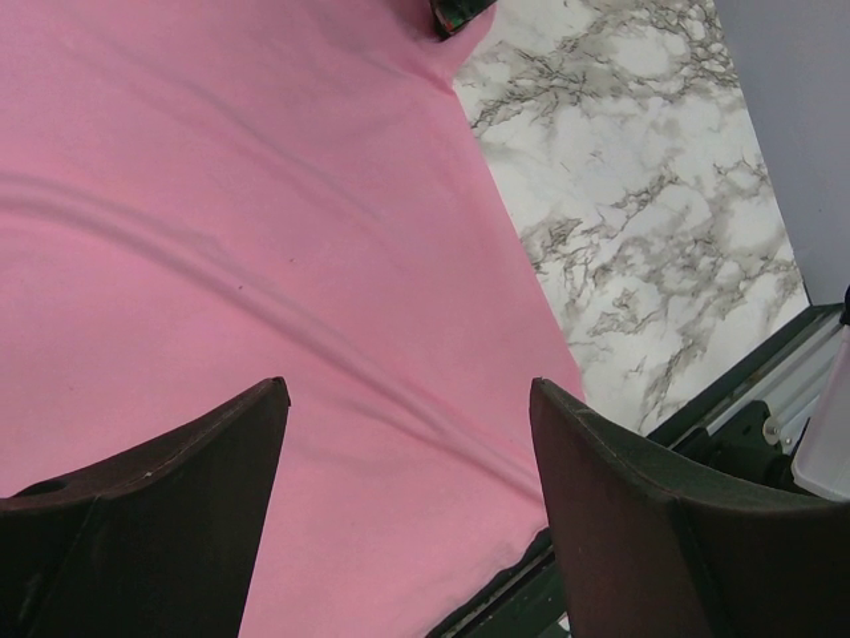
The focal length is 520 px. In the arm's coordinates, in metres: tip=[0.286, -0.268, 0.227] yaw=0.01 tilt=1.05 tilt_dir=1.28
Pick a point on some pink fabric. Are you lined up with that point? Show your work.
Pink fabric: at (249, 193)
Going straight down, the gripper lands at: (273, 385)
Gap right in the image ≈ -0.020 m
Gap up in the image ≈ 0.123 m
Image right, in the arm's axes = (cos(yaw), sin(yaw)) = (cos(0.01), sin(0.01)) = (1.000, 0.010)
Image up, in the arm's axes = (-sin(yaw), cos(yaw)) = (-0.010, 1.000)
Move = gap right × image right + gap up × image up = -0.020 × (1.000, 0.010) + 0.123 × (-0.010, 1.000) = (-0.021, 0.123) m
New position = tip + move = (0.286, -0.268) + (-0.021, 0.123) = (0.265, -0.145) m
Length of the move = √((-0.021)² + 0.123²) = 0.125 m
Lined up (within 0.02 m)? 0.125 ≥ 0.02, so no
